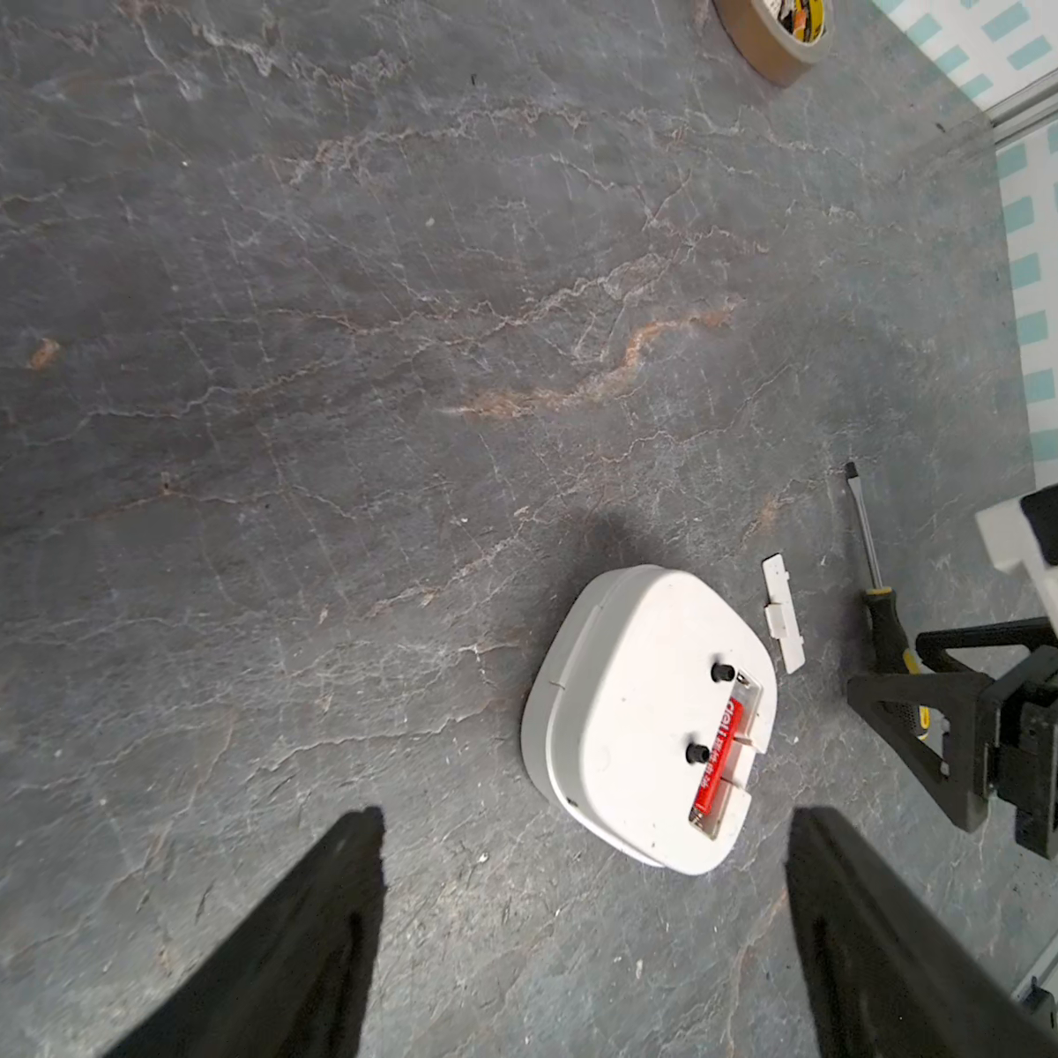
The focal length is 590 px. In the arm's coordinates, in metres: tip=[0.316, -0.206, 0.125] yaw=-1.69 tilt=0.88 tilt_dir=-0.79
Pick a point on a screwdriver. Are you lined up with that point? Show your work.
Screwdriver: pixel (879, 597)
Spot straight below the gripper: (363, 744)
Error right in the picture ≈ 0.293 m
Error up in the picture ≈ 0.050 m
Picture right, in the arm's axes = (cos(yaw), sin(yaw)) = (cos(-1.69), sin(-1.69)) = (-0.119, -0.993)
Picture up, in the arm's axes = (-sin(yaw), cos(yaw)) = (0.993, -0.119)
Move = error right * picture right + error up * picture up = 0.293 * (-0.119, -0.993) + 0.050 * (0.993, -0.119) = (0.015, -0.297) m
Goal = tip + move = (0.316, -0.206) + (0.015, -0.297) = (0.331, -0.503) m
Length of the move = sqrt(0.015^2 + (-0.297)^2) = 0.297 m
Lined up (within 0.02 m)? 0.297 >= 0.02, so no
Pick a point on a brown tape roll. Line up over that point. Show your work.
Brown tape roll: pixel (778, 56)
Spot straight below the gripper: (363, 744)
Error right in the picture ≈ 0.206 m
Error up in the picture ≈ 0.338 m
Picture right, in the arm's axes = (cos(yaw), sin(yaw)) = (cos(-1.69), sin(-1.69)) = (-0.119, -0.993)
Picture up, in the arm's axes = (-sin(yaw), cos(yaw)) = (0.993, -0.119)
Move = error right * picture right + error up * picture up = 0.206 * (-0.119, -0.993) + 0.338 * (0.993, -0.119) = (0.311, -0.245) m
Goal = tip + move = (0.316, -0.206) + (0.311, -0.245) = (0.627, -0.451) m
Length of the move = sqrt(0.311^2 + (-0.245)^2) = 0.396 m
Lined up to begin with (within 0.02 m)? 0.396 >= 0.02, so no
